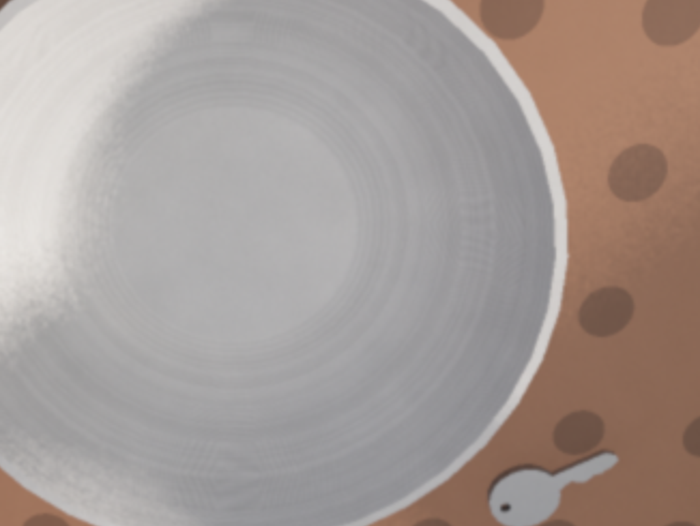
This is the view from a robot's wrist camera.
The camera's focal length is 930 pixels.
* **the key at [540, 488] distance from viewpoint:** 13.0 inches
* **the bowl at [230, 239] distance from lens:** 11.1 inches
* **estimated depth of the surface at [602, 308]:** 12.2 inches
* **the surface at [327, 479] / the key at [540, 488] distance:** 3.5 inches
